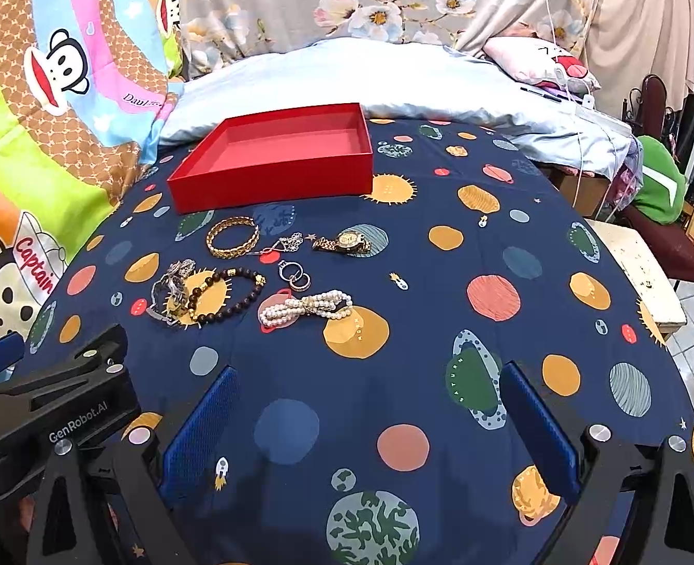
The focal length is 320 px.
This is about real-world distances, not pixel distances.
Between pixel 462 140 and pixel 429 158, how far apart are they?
116 millimetres

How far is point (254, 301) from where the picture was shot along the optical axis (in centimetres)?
25.6

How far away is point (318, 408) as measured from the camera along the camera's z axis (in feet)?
0.628

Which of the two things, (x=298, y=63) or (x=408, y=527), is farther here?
(x=298, y=63)

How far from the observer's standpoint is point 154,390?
0.200 meters

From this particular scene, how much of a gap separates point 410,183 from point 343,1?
43.43 inches

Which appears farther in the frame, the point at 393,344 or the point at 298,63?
the point at 298,63

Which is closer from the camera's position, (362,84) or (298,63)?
(362,84)

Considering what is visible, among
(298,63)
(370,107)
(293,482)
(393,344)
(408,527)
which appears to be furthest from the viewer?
(298,63)

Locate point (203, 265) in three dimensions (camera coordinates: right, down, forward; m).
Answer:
(-0.141, -0.016, 0.292)

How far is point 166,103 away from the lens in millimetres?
617

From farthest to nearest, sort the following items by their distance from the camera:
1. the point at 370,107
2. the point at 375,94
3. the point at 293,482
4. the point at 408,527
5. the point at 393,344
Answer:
the point at 375,94 → the point at 370,107 → the point at 393,344 → the point at 293,482 → the point at 408,527

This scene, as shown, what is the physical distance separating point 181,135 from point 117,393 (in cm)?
60.5

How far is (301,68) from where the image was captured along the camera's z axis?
0.873m

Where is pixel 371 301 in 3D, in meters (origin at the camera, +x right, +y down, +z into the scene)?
(0.019, 0.015, 0.249)

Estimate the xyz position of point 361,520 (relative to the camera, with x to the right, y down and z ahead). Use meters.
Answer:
(0.005, 0.131, 0.141)

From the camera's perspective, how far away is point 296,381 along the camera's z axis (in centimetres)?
20.6

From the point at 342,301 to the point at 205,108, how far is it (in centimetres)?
61.5

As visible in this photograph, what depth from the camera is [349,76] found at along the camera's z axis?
28.29 inches

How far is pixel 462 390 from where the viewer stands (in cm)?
19.1

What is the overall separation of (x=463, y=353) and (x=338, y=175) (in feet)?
0.737

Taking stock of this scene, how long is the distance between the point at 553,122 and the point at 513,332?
0.607m

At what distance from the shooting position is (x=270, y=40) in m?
1.014
